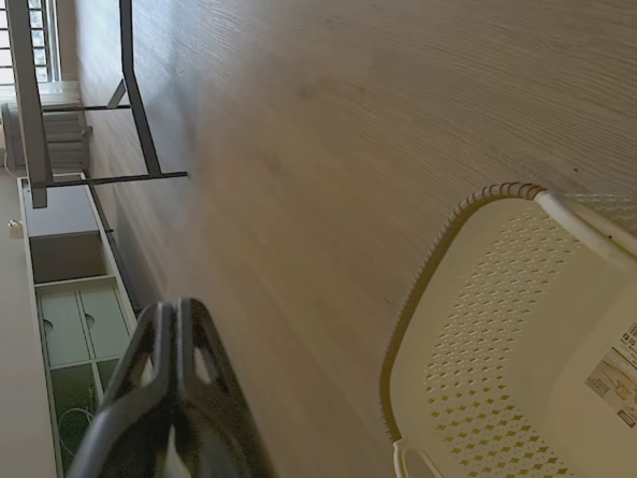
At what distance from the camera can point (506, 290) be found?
18.88 inches

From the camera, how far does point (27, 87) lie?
1194 millimetres

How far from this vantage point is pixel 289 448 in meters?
1.15

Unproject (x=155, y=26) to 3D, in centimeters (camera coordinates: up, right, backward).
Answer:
(72.4, -53.8, -171.8)

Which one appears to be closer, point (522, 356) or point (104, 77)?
point (522, 356)

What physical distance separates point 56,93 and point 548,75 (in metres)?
3.34

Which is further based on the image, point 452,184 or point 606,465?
point 452,184

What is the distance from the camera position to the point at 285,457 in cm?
116.3

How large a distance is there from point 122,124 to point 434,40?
6.197 feet

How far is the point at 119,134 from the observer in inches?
91.81

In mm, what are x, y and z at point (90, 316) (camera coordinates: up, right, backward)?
(-275, -780, -1744)

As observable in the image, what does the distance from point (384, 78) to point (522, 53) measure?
0.700ft

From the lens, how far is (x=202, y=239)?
149.9 cm

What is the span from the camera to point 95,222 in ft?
7.11

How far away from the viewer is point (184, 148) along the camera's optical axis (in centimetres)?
156.2

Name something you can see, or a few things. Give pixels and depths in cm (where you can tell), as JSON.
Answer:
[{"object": "basket", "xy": [602, 392], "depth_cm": 52.9}, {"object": "dark-legged table", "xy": [24, 49]}]

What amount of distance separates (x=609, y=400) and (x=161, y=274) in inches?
64.57
